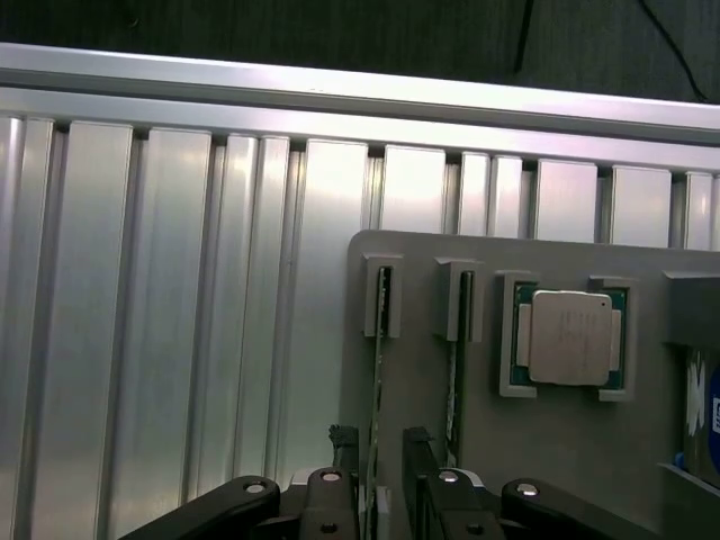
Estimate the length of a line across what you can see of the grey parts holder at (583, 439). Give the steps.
True size ≈ 17.1 cm
Opposite edges: (342, 366), (684, 391)
Apparent size = √((684 - 342)² + (391 - 366)²) = 343 px
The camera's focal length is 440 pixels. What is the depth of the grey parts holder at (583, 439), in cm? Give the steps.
Distance = focal length × true size / apparent size = 440 × 17.1 / 343 = 21.9 cm
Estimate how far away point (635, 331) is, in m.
0.206
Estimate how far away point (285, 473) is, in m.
0.215
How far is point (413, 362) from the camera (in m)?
0.213
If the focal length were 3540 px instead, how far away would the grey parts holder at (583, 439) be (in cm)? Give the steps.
Distance = focal length × true size / apparent size = 3540 × 17.1 / 343 = 176.5 cm
